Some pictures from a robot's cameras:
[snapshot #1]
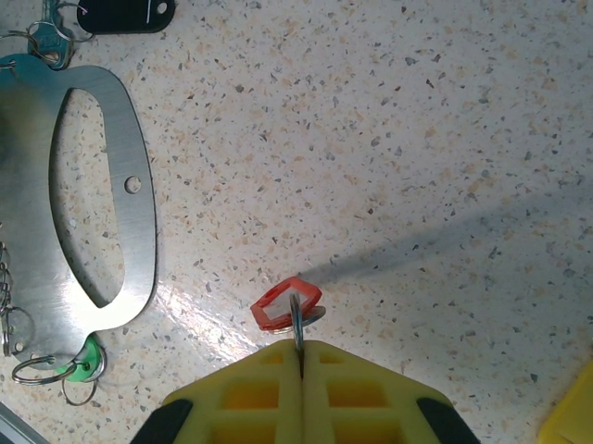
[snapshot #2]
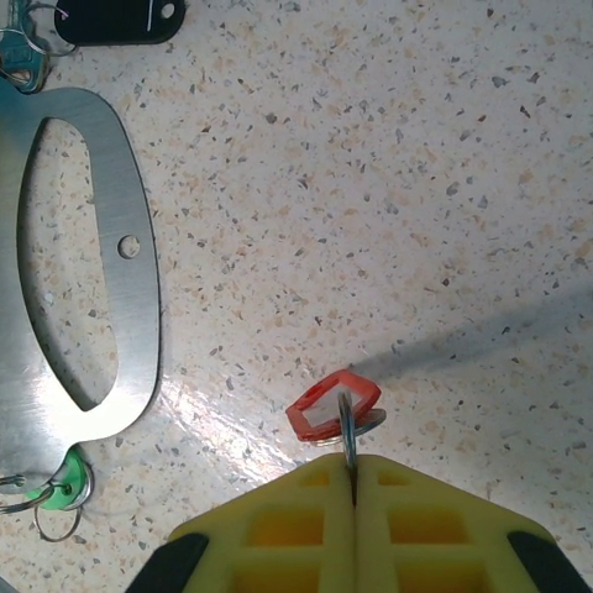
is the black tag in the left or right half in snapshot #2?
left
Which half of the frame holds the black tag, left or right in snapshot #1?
left
